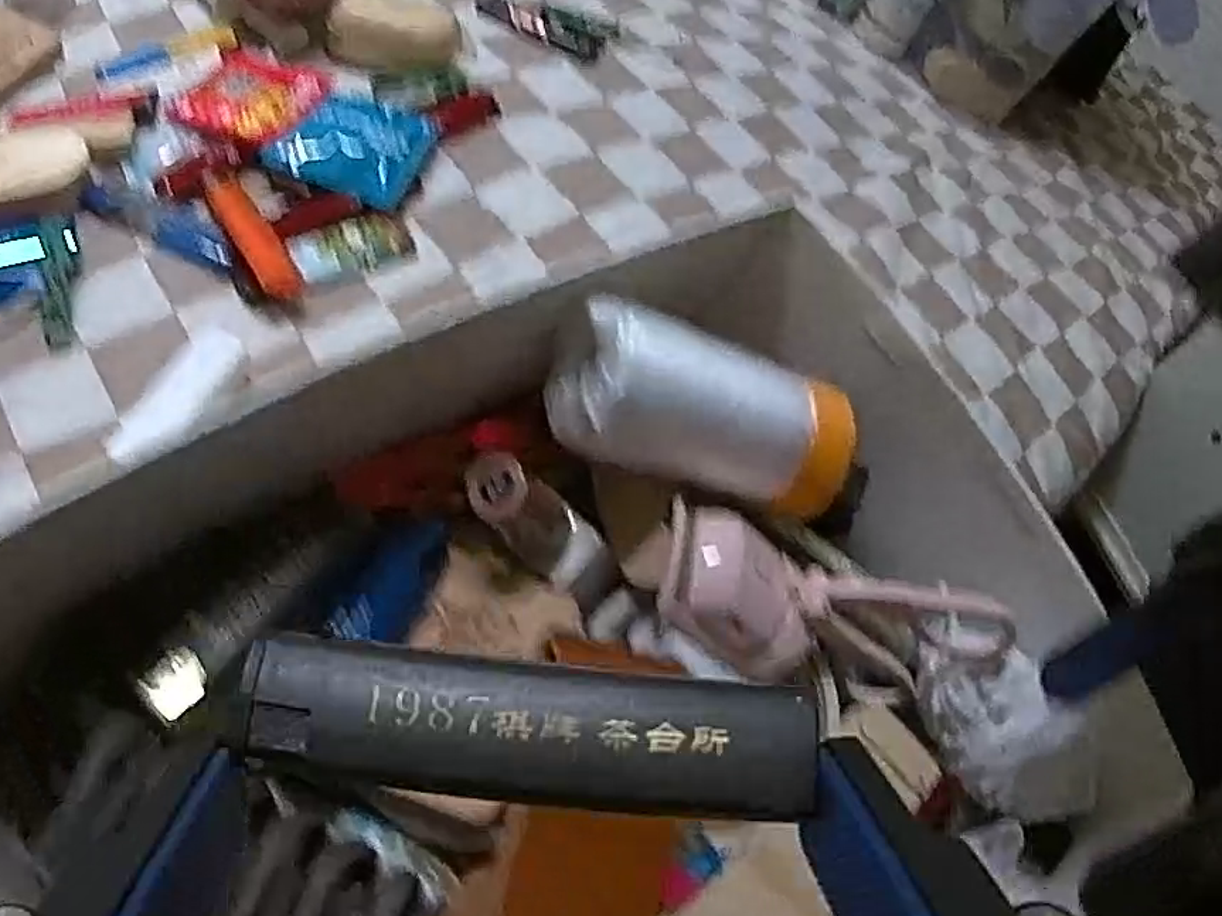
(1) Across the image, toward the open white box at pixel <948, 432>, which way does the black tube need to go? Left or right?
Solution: right
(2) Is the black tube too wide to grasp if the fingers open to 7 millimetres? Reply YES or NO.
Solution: YES
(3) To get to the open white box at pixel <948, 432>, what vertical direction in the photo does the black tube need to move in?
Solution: up
